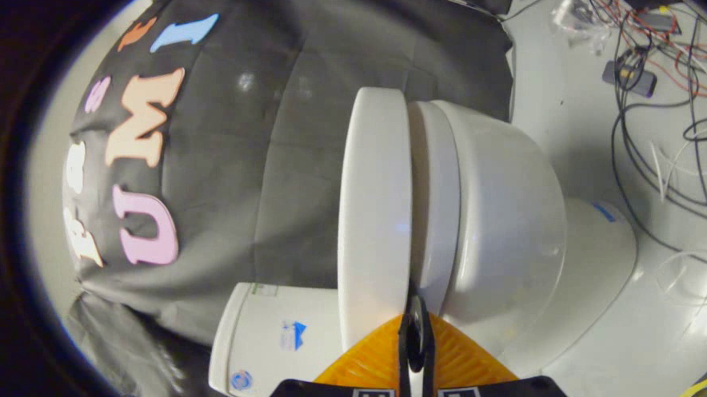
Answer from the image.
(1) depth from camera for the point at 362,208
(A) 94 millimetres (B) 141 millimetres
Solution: B
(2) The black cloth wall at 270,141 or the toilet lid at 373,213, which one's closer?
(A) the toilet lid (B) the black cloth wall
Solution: A
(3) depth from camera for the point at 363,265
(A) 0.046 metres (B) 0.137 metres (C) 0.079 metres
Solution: B
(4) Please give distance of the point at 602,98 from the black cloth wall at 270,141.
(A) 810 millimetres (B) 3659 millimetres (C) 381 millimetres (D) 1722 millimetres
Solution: A
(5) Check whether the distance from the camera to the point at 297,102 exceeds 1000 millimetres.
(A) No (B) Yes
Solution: A
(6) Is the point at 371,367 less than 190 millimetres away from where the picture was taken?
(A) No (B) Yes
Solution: B
